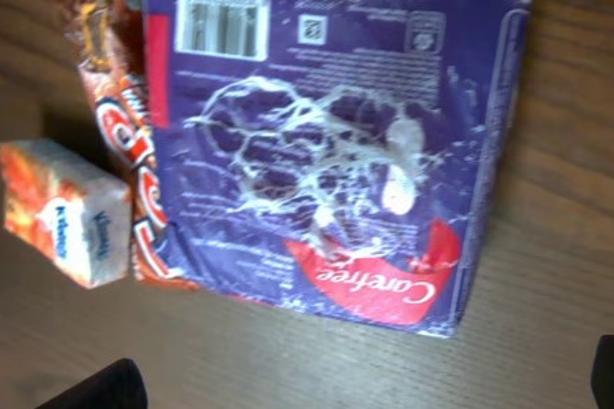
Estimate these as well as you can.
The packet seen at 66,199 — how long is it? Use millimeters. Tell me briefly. The longest side of the packet seen at 66,199 is approximately 76 mm.
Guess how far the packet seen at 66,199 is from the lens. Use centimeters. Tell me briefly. The range from the camera to the packet seen at 66,199 is 19.9 cm.
